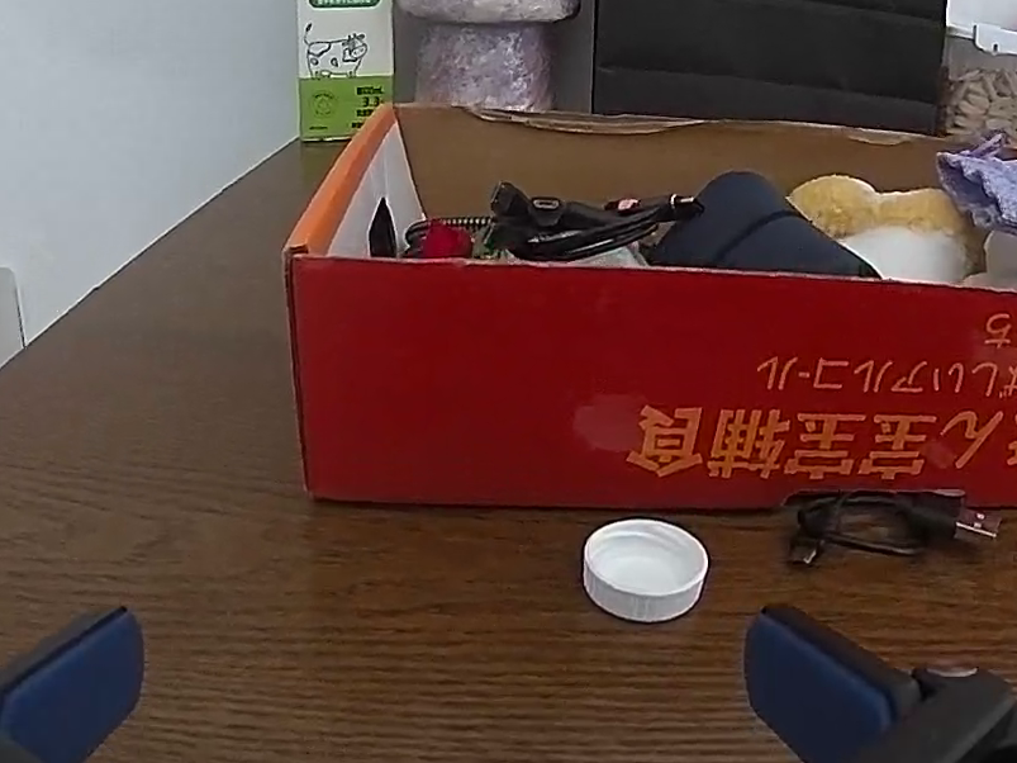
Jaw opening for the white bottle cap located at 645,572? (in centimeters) My estimate is 3.0 centimeters.
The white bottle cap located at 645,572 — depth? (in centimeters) Looks like 21.6 centimeters.
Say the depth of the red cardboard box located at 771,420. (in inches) It's 9.3 inches away.
